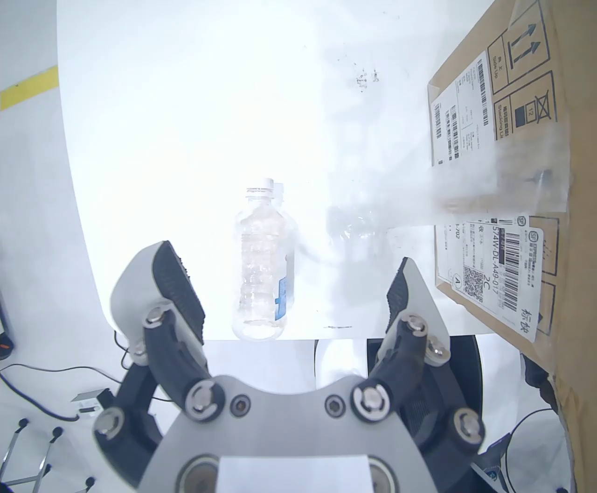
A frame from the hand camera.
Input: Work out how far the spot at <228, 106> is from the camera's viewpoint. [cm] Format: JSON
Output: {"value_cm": 26.4}
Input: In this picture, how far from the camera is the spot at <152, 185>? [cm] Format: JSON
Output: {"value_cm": 29.2}
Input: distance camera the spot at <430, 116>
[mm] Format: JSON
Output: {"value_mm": 245}
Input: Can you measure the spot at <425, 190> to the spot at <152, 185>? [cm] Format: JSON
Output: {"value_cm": 34.6}
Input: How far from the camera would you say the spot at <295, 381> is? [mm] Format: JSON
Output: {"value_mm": 1020}
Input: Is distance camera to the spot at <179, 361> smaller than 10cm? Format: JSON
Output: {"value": true}
